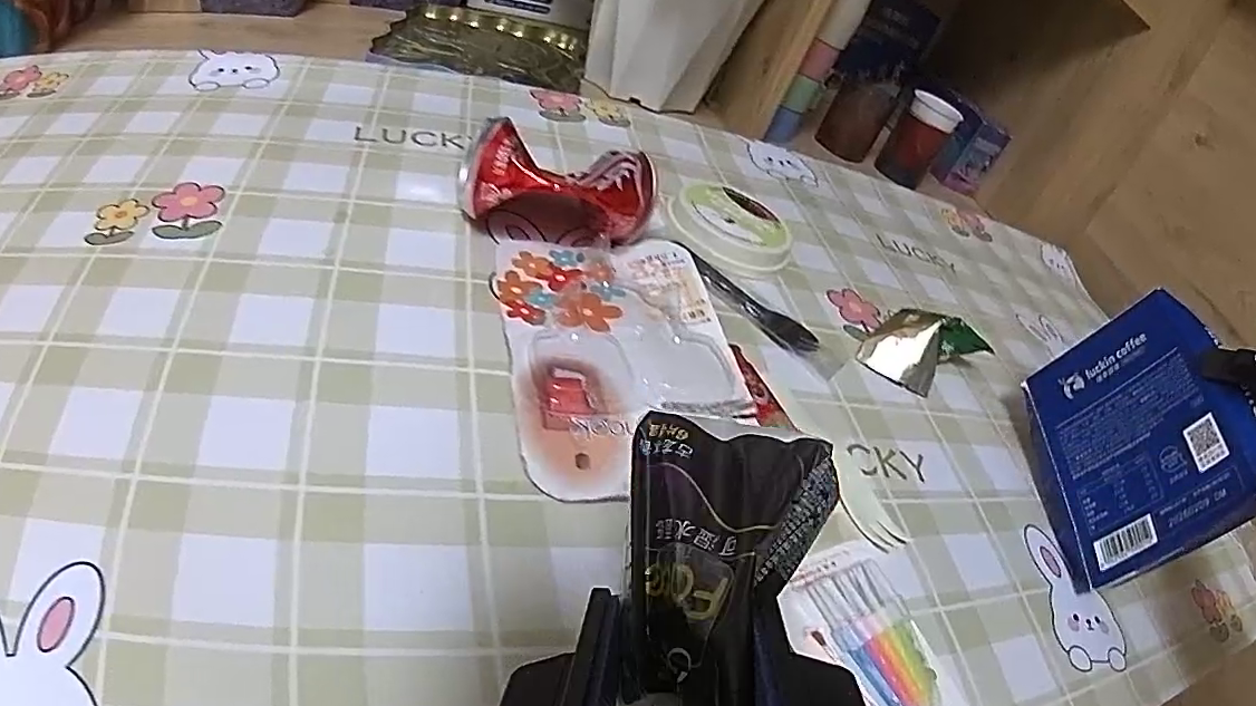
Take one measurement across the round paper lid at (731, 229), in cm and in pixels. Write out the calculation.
Physical span ~ 8.2 cm
Edges: (679, 192), (783, 266)
Apparent span = sqrt((783 - 679)**2 + (266 - 192)**2) = 128 px
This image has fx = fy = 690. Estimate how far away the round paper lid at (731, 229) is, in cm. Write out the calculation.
Depth = focal length * physical span / apparent span = 690 * 8.2 / 128 = 44.2 cm
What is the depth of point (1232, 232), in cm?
61.9
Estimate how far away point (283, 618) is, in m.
0.183
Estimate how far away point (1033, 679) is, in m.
0.283
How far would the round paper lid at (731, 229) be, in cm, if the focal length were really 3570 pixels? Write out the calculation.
Depth = focal length * physical span / apparent span = 3570 * 8.2 / 128 = 228.7 cm
